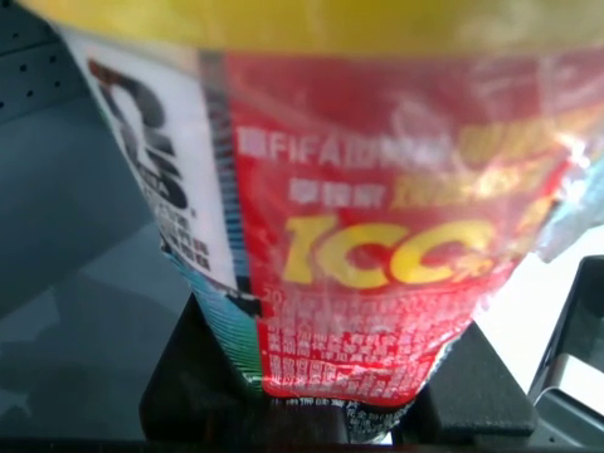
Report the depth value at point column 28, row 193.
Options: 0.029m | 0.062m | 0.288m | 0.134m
0.288m

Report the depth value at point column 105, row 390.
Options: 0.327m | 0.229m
0.229m

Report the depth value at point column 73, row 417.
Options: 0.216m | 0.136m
0.216m

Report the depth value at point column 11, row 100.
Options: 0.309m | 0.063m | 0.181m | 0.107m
0.309m

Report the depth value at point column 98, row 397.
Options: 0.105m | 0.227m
0.227m

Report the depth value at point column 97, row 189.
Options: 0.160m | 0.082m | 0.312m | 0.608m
0.312m

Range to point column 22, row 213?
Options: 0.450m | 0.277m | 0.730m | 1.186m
0.277m

